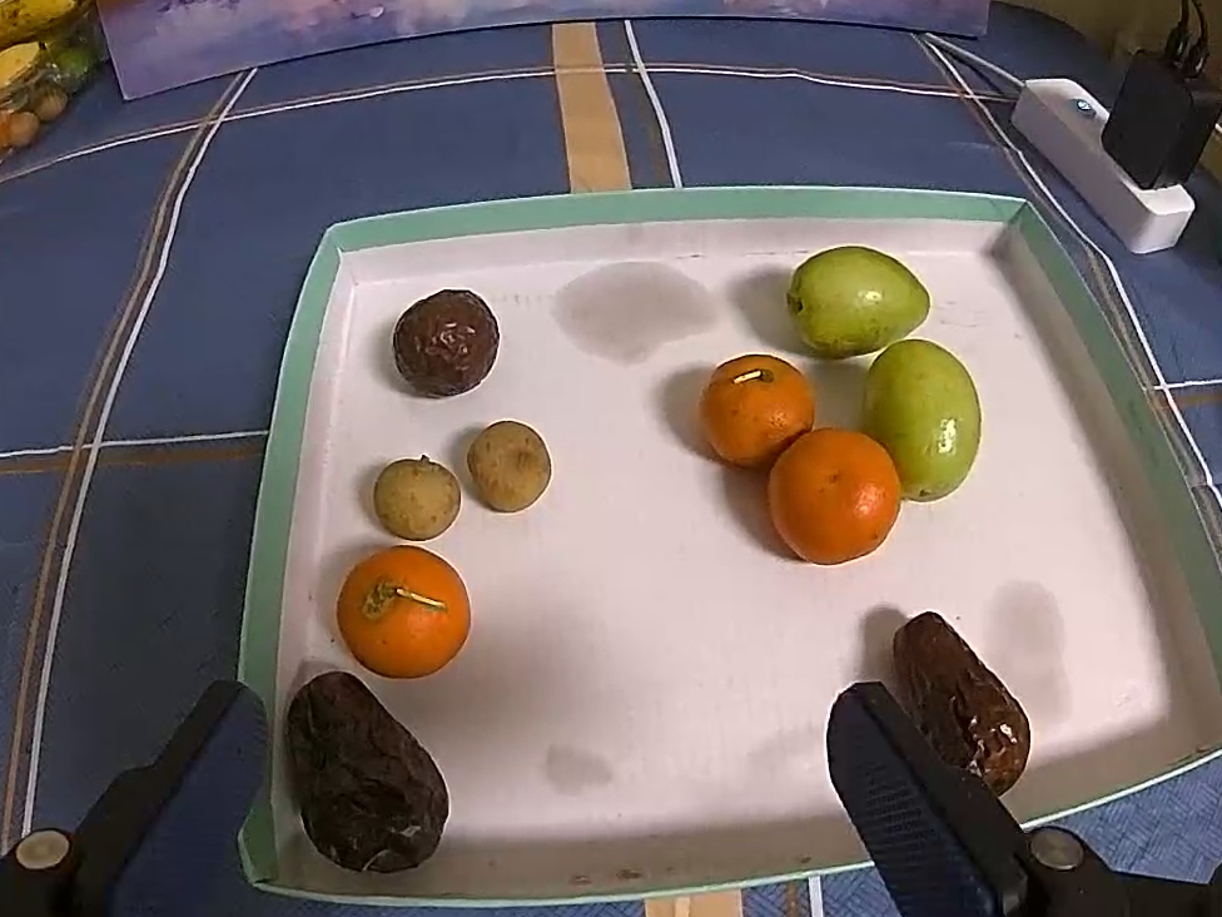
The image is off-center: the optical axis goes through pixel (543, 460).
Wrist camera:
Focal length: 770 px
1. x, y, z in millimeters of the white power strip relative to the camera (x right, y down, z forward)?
(279, -198, 312)
